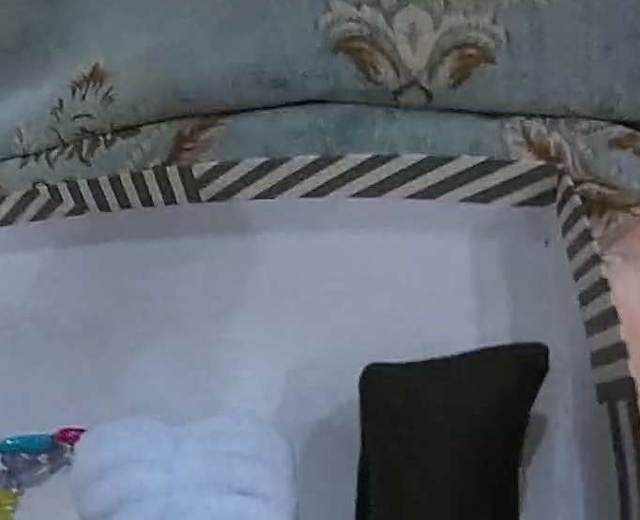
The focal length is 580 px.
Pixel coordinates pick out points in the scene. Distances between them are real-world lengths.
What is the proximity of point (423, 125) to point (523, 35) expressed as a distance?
0.222 feet

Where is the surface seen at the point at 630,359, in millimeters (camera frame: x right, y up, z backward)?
(82, -19, -134)

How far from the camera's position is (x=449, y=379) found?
0.139m

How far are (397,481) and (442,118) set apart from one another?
0.186 m

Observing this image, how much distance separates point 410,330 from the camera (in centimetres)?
19.4

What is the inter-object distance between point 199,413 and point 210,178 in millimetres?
101

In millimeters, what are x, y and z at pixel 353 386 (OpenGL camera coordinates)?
(11, -39, -180)

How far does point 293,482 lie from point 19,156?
11.21 inches

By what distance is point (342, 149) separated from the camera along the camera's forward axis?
0.866 feet

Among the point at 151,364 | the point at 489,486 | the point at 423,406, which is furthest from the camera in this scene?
the point at 151,364

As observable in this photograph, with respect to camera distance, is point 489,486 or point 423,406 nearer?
point 489,486

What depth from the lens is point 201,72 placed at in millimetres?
271

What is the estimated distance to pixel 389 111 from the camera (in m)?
0.266

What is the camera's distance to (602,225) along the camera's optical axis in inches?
8.56

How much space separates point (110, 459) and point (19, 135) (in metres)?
0.262

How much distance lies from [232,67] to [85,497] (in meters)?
0.217

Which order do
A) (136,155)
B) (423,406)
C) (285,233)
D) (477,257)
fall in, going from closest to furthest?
(423,406) < (477,257) < (285,233) < (136,155)

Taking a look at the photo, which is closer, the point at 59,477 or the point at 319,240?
the point at 59,477

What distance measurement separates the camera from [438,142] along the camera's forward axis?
0.259 m

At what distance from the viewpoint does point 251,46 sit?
0.263m

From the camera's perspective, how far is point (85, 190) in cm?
24.3

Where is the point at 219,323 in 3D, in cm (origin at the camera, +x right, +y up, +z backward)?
(-3.7, -2.3, -20.8)

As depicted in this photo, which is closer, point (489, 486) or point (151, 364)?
point (489, 486)
